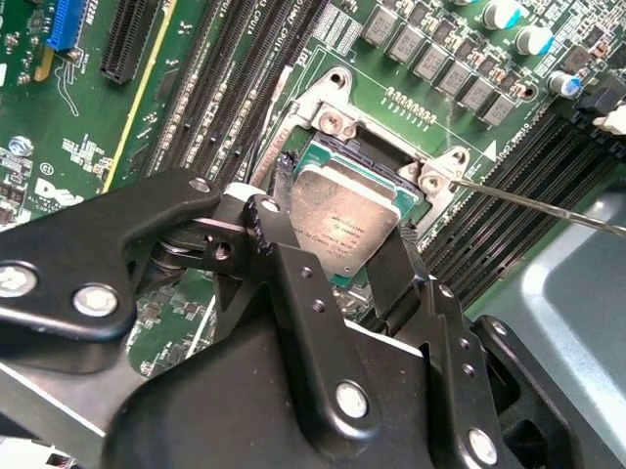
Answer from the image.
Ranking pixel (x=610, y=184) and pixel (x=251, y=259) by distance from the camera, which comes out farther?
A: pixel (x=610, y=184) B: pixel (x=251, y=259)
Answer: A: pixel (x=610, y=184)
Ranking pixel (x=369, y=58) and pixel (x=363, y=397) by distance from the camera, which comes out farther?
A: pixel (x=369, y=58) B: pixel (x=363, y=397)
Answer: A: pixel (x=369, y=58)
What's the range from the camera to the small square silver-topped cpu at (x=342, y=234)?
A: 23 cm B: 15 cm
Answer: B: 15 cm
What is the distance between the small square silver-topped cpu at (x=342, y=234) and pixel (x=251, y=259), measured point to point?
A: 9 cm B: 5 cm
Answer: B: 5 cm
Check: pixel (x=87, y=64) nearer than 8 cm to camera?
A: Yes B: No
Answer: B: No
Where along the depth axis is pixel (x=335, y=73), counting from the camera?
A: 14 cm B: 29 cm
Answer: A: 14 cm
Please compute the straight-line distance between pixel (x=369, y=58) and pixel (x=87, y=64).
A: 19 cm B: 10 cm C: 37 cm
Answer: B: 10 cm
